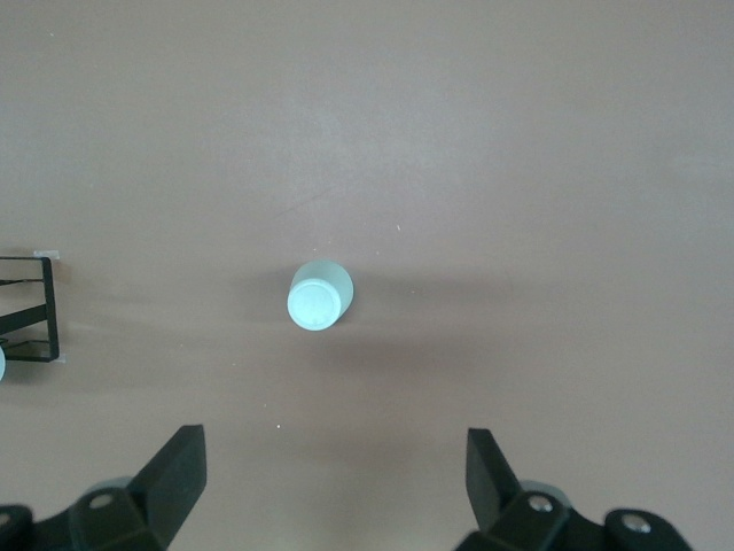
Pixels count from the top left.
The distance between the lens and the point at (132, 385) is 57.0 centimeters.
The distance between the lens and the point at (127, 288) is 54.9 centimeters.
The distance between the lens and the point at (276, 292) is 54.9 centimeters.
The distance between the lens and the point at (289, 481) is 59.2 centimeters.
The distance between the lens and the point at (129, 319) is 55.6 centimeters.
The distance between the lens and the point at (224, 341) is 56.0 centimeters.
